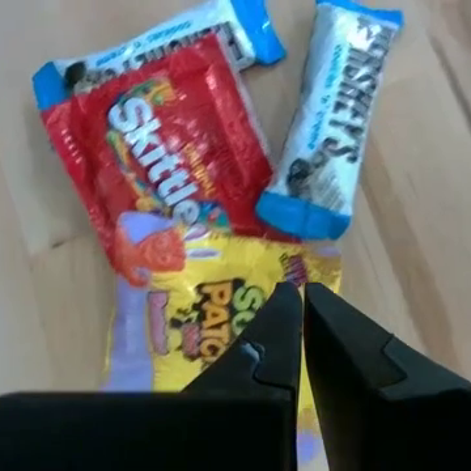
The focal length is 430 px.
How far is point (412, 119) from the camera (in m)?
0.155
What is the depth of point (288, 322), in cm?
8.0
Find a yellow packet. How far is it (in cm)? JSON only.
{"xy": [206, 274], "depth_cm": 14.8}
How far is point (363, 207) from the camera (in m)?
0.154
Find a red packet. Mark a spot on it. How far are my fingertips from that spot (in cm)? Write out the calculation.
Where the fingertips would meet: pixel (309, 305), depth ≈ 10.9 cm
Red packet: pixel (158, 139), depth ≈ 15.0 cm
Forward = object depth − fingertip depth = 15.0 − 10.9 = 4.1 cm
Right of the fingertips ≈ -4.9 cm
Down from the fingertips ≈ -5.2 cm
Straight-line distance = √(forward² + right² + down²) = √(4.1² + (-4.9)² + (-5.2)²) = 8.2 cm
